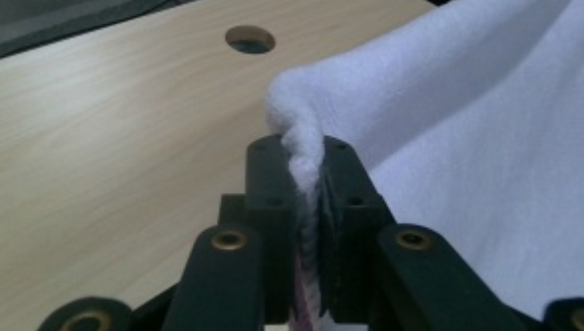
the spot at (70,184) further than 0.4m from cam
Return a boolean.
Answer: False
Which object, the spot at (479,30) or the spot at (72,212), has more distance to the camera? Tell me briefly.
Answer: The spot at (72,212).
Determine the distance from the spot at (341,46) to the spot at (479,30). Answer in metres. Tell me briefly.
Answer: Around 0.249m.
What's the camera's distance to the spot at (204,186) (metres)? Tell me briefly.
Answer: Maybe 0.284m.
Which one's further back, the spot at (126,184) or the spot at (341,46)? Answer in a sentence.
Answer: That's the spot at (341,46).
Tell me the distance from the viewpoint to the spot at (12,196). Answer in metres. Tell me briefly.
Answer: 0.249m.
